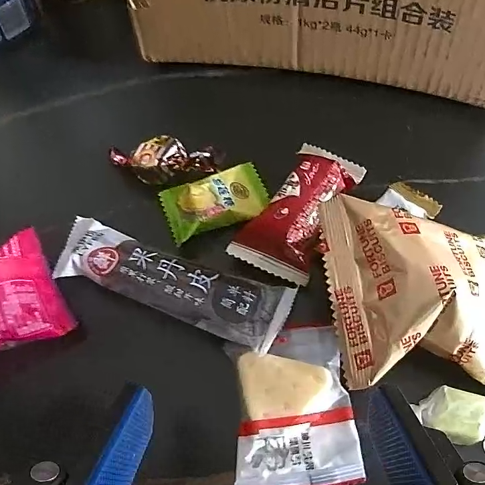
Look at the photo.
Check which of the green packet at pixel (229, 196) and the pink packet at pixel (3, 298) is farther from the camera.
green packet

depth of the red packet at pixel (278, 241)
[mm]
161

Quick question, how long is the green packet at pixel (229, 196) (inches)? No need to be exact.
2

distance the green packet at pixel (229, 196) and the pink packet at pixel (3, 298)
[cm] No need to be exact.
11

